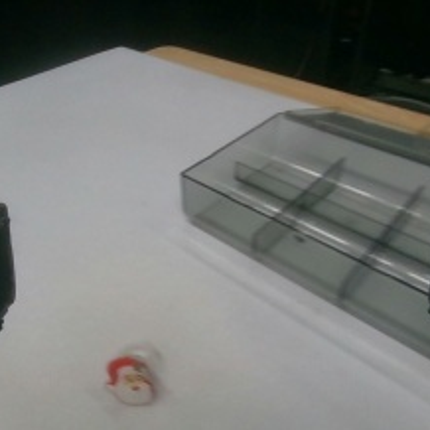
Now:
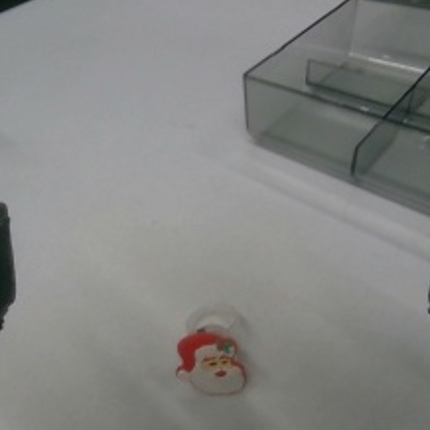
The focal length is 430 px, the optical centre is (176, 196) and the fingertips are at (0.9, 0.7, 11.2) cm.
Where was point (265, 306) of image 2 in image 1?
[177, 345]
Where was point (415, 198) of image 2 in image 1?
[296, 273]
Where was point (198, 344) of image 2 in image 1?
[120, 364]
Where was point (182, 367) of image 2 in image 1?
[109, 382]
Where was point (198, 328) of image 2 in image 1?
[124, 355]
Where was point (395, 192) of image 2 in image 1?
[284, 268]
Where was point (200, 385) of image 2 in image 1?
[120, 396]
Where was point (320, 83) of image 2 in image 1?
[245, 180]
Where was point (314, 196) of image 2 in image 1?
[228, 267]
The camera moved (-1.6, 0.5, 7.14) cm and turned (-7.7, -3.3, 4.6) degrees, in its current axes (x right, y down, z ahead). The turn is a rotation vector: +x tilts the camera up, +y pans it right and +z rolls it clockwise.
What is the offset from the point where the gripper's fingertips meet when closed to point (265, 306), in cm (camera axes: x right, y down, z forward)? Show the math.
In image 1: (177, 345)
Lens distortion: small
Corrected for the turn = (177, 345) rotated by (7.7, 3.3, -4.6) degrees = (211, 282)
Parallax in x = 211 - 265 = -54 px
Pixels from centre = 211 - 176 = 35 px
Depth = (focal length × move right - pixels from centre × move ahead) / parallax = (430 × (-1.6) - 35 × 7.14) / (-54) = (-688 - 249.9) / (-54) = -937.9 / (-54) = 17.4 cm
Right of the camera = (x - centre x) × depth / focal length = (265 - 176) × 17.4 / 430 = 3.6 cm
Down from the camera = (y - centre y) × depth / focal length = (306 - 196) × 17.4 / 430 = 4.5 cm
Offset = (right, down, depth) - fingertips = (3.6, 4.5, 17.4) - (0.9, 0.7, 11.2) = (2.7, 3.8, 6.2) cm
If I closed now, would that point be between the fingertips? no
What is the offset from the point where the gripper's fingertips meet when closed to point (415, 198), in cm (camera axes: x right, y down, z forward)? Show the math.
In image 1: (296, 273)
Lens distortion: small
Corrected for the turn = (296, 273) rotated by (7.7, 3.3, -4.6) degrees = (325, 204)
Parallax in x = 325 - 415 = -90 px
Pixels from centre = 325 - 176 = 149 px
Depth = (focal length × move right - pixels from centre × move ahead) / parallax = (430 × (-1.6) - 149 × 7.14) / (-90) = (-688 - 1063.86) / (-90) = -1751.86 / (-90) = 19.5 cm
Right of the camera = (x - centre x) × depth / focal length = (415 - 176) × 19.5 / 430 = 10.8 cm
Down from the camera = (y - centre y) × depth / focal length = (198 - 196) × 19.5 / 430 = 0.1 cm
Offset = (right, down, depth) - fingertips = (10.8, 0.1, 19.5) - (0.9, 0.7, 11.2) = (9.9, -0.6, 8.3) cm
If I closed now, would that point be between the fingertips? no
